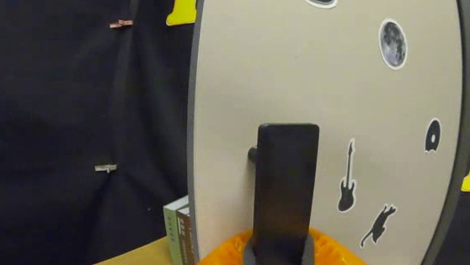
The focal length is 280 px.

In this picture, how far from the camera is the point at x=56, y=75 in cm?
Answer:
90.0
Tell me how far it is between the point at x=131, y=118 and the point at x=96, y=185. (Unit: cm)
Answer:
37.0
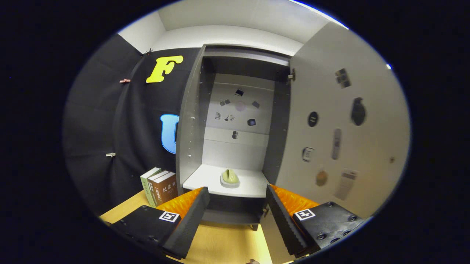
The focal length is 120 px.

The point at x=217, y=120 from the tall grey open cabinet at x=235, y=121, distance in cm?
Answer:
10.0
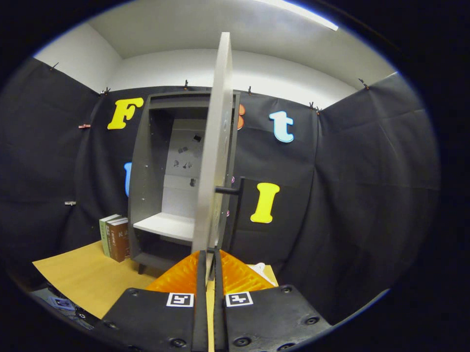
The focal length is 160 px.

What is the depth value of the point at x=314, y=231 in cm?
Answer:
95.1
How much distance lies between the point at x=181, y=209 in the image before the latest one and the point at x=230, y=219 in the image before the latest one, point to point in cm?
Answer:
46.7
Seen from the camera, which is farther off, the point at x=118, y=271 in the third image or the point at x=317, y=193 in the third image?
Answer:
point at x=317, y=193 in the third image
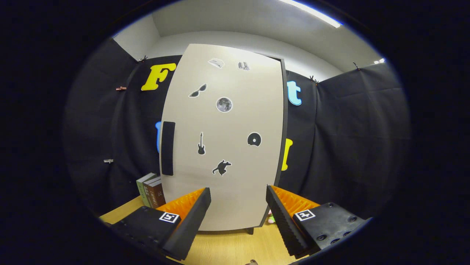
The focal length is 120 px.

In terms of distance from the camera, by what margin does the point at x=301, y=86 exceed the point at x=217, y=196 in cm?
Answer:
61.2
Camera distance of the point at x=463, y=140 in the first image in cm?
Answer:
27.8
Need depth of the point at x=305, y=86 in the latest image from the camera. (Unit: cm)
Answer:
91.9
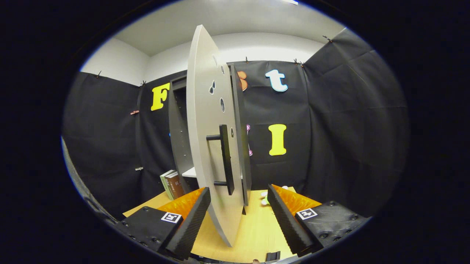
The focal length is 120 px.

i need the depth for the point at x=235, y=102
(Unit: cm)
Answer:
48.9
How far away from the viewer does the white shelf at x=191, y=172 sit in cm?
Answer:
61.3
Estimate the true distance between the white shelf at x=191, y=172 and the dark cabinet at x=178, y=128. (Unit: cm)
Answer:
29.5
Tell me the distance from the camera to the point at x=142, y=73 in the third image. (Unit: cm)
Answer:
98.0
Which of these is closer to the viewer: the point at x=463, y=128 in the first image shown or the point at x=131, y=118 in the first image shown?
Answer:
point at x=463, y=128 in the first image shown
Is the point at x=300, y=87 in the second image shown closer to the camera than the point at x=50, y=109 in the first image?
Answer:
yes
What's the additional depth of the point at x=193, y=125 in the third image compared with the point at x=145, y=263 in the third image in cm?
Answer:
33.1
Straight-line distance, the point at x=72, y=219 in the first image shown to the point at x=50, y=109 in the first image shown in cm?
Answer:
51.6
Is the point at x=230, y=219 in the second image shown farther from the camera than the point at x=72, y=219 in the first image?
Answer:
no
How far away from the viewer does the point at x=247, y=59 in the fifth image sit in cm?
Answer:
96.0
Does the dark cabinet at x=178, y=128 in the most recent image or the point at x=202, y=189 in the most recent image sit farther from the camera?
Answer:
dark cabinet at x=178, y=128 in the most recent image
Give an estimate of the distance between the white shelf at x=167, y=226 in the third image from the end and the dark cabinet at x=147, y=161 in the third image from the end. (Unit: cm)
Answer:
33.2
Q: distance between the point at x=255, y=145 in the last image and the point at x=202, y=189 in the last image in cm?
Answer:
85.4
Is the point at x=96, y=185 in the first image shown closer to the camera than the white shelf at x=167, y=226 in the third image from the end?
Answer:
no
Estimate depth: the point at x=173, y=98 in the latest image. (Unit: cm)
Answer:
59.0
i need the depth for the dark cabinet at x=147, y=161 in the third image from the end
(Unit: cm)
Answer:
61.3
